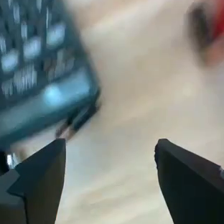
### Straight-line distance, point (132, 24) to the dark calculator @ (11, 58)? In cm, please. Use a full sentence.
Point (132, 24) and the dark calculator @ (11, 58) are 10.0cm apart.

### Would you say point (174, 146) is behind the dark calculator @ (11, 58), depth-wise, from the camera's view?
No

### Point (132, 24) farther than point (8, 187) by? In cm, please. Use a full sentence.
The depth of point (132, 24) exceeds that of point (8, 187) by 13.0cm.

### Work out how far point (178, 67) is from the camera's viewpoint. In cm, please. Use a full sentence.
The distance from the camera to point (178, 67) comes out to 19.1cm.

### What's the as-the-crow-flies distance from point (174, 146) to point (166, 79)? In cm, please. Use a full sentence.
The 3D distance between point (174, 146) and point (166, 79) comes to 10.4cm.

### What's the camera's distance to point (166, 79)? In cm, please. Use a full sentence.
Measured from the camera, point (166, 79) is 19.3cm away.

### What is the Euclidean distance between point (74, 219) and point (8, 187)? In cm, please. Use a full sentence.
distance from point (74, 219) to point (8, 187) is roughly 17.5cm

### Not the pixel distance, the real one: how far is point (178, 67) from point (139, 9)? In cm, please. Use a full sentence.
distance from point (178, 67) to point (139, 9) is roughly 5.7cm

